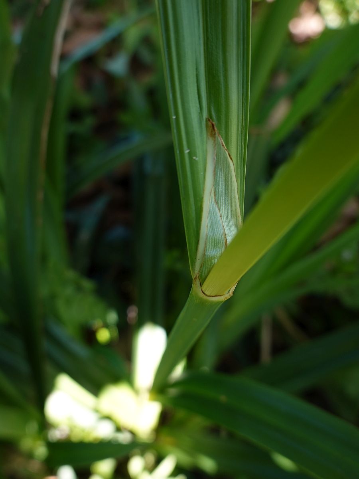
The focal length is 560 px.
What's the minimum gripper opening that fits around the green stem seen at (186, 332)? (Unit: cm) 0.7 centimeters
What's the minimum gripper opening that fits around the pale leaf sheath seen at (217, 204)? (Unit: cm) 0.9 centimeters
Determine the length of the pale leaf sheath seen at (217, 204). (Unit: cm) 3.9 centimeters
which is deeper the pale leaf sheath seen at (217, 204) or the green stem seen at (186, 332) the green stem
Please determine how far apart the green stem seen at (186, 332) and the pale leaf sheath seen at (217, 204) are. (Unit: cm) 4.3 centimeters
